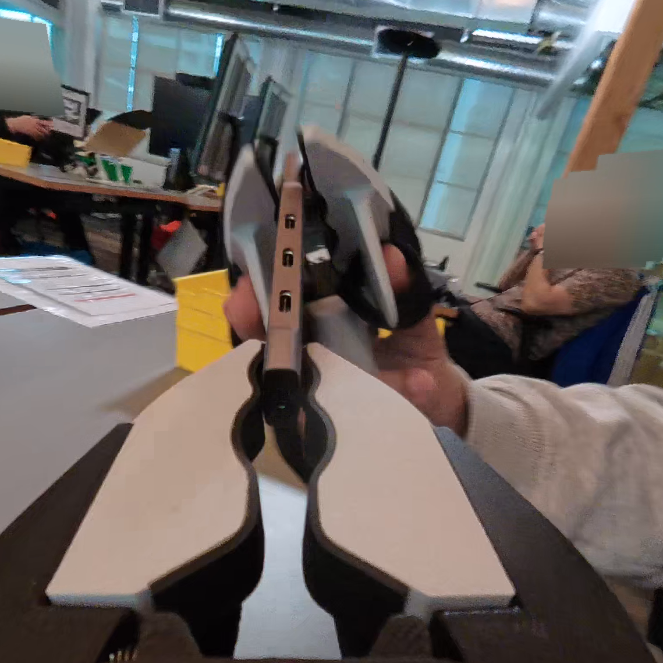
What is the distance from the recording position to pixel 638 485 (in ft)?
1.02

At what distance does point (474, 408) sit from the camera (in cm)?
27.8

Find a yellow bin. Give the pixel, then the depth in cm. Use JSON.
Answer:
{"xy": [199, 315], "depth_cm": 49.3}

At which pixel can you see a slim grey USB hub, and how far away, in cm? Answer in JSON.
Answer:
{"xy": [287, 254], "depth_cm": 13.9}

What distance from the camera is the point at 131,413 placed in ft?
1.33

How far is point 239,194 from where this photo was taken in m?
0.16

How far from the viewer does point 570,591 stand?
0.06 meters

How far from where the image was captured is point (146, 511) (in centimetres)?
7.0

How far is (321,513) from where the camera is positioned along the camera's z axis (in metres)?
0.07

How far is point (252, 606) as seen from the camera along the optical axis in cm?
24.5
